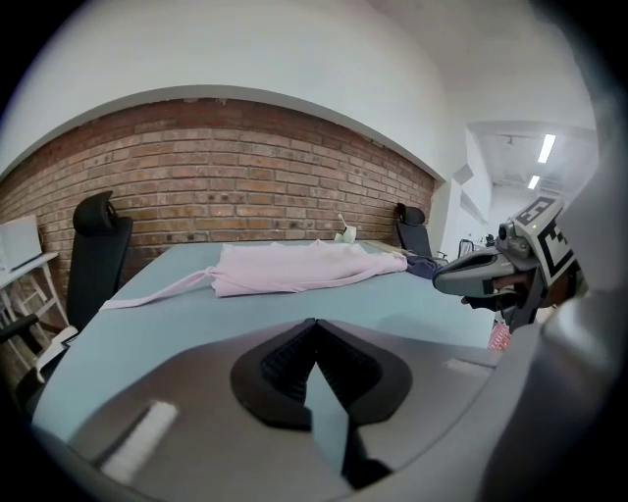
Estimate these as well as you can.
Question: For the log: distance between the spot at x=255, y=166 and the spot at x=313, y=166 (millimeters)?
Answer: 297

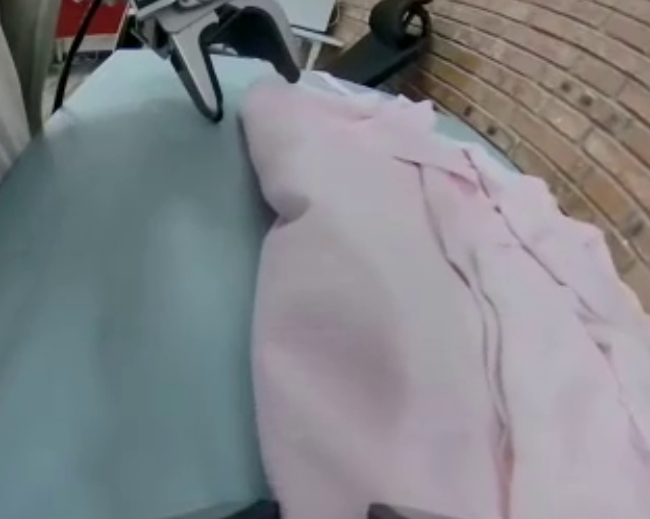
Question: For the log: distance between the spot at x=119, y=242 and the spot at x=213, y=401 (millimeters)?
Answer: 116

